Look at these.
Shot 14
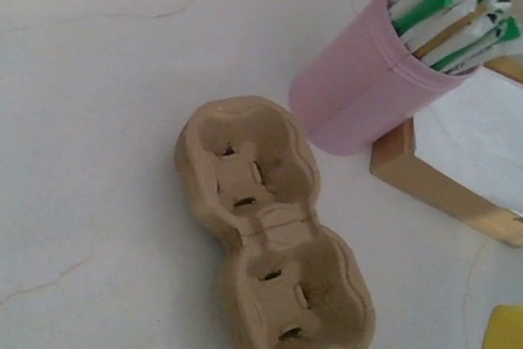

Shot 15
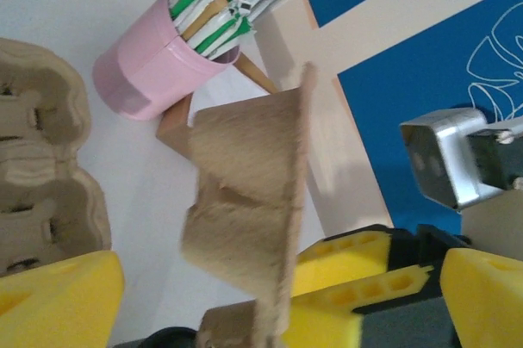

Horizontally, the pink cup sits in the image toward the left.
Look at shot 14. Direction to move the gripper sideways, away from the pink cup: left.
